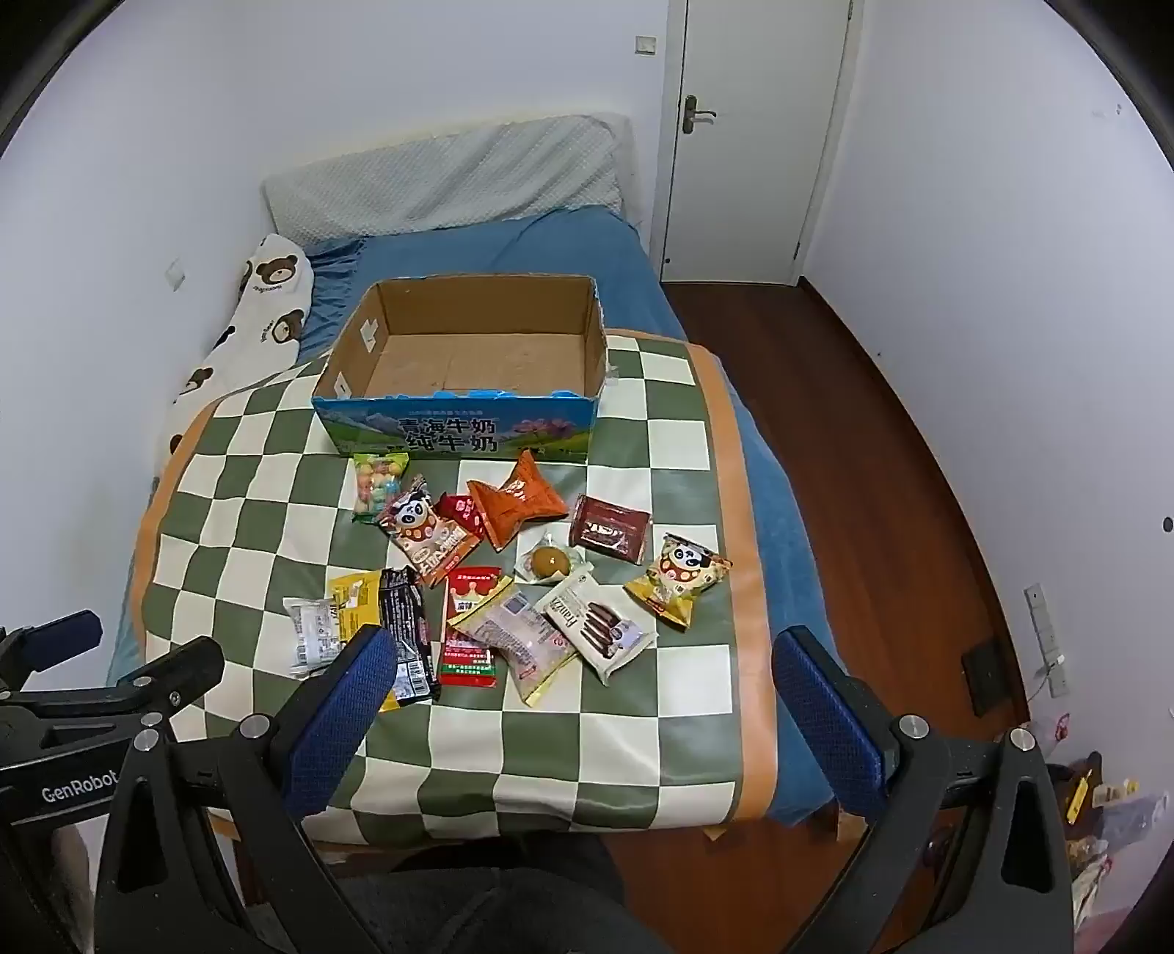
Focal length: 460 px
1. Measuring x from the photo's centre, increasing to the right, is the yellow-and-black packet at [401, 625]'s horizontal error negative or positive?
negative
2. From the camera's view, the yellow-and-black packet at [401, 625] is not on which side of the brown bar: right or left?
right
